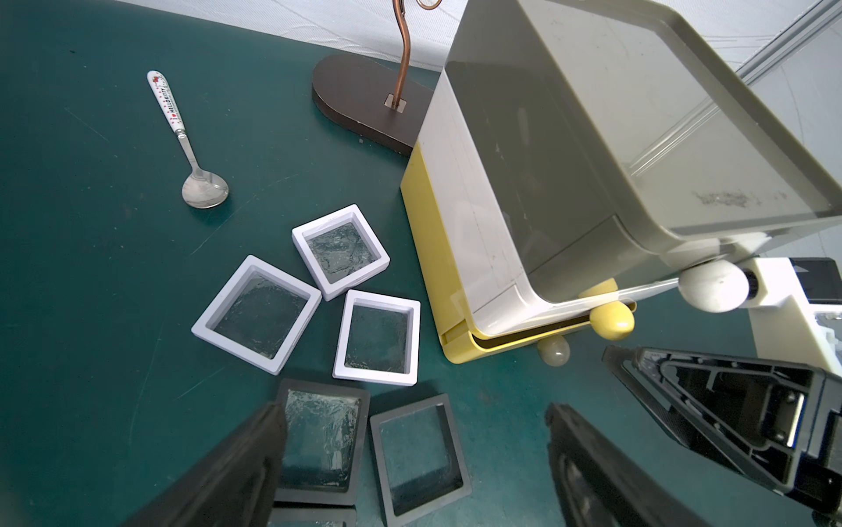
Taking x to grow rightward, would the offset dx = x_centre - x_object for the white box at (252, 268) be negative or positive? positive
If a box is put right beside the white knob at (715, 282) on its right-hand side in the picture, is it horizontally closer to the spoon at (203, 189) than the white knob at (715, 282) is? no
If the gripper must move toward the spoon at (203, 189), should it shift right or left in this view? left
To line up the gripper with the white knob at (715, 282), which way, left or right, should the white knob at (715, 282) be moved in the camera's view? left
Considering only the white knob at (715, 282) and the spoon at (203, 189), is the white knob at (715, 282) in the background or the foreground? the foreground
